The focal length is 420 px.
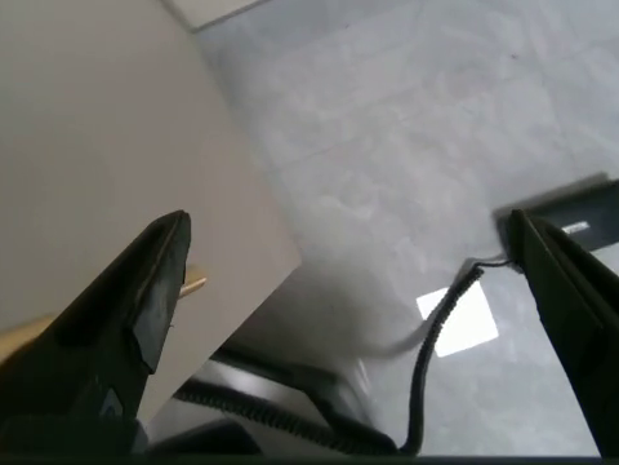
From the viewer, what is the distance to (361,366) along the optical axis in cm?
81.1

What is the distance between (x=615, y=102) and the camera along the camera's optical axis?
724mm

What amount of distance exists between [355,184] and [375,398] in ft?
1.386

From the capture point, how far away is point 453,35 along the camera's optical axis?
2.326 feet

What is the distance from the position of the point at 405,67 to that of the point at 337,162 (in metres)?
0.198

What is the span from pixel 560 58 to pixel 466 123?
7.61 inches

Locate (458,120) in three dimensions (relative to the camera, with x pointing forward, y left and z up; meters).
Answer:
(0.729, -0.261, 0.195)

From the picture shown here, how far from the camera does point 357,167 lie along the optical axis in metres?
0.734

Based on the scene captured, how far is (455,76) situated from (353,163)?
9.01 inches

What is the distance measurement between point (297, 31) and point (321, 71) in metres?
0.079

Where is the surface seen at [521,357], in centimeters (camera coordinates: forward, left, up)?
(78.9, -40.3, -23.6)

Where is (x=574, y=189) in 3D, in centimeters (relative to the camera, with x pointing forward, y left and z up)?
(74.7, -47.9, 7.8)

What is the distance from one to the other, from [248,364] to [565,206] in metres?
0.613

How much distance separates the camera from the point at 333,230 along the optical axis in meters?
0.769

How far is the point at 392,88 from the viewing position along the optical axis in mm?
721

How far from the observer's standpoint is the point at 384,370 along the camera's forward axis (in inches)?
32.06

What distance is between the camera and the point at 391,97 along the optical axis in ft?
2.370

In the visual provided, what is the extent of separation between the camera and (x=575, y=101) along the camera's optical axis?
0.721 metres
